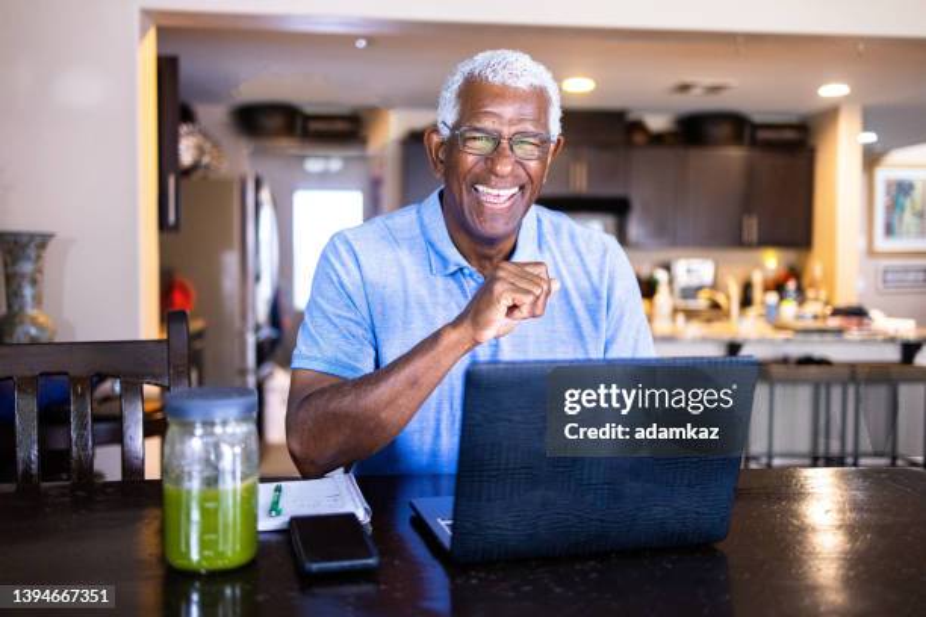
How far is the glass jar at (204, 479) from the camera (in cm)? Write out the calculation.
Opposite edges: (210, 386), (210, 572)
Real size across the view ~ 17.7 cm
Apparent size = 572 - 386 = 186 px
Focal length ~ 890 px
Depth = focal length * real size / apparent size = 890 * 17.7 / 186 = 84.7 cm
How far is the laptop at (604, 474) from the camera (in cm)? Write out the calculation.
Opposite edges: (413, 500), (735, 493)
Real size across the view ~ 32.1 cm
Apparent size = sqrt((735 - 413)**2 + (500 - 493)**2) = 322 px
Depth = focal length * real size / apparent size = 890 * 32.1 / 322 = 88.7 cm
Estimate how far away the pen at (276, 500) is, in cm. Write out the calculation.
Opposite edges: (276, 485), (274, 517)
Real size across the view ~ 3.8 cm
Apparent size = sqrt((276 - 274)**2 + (517 - 485)**2) = 32 px
Depth = focal length * real size / apparent size = 890 * 3.8 / 32 = 105.7 cm
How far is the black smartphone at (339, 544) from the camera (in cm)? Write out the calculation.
Opposite edges: (291, 544), (375, 544)
Real size across the view ~ 8.6 cm
Apparent size = 375 - 291 = 84 px
Depth = focal length * real size / apparent size = 890 * 8.6 / 84 = 91.1 cm
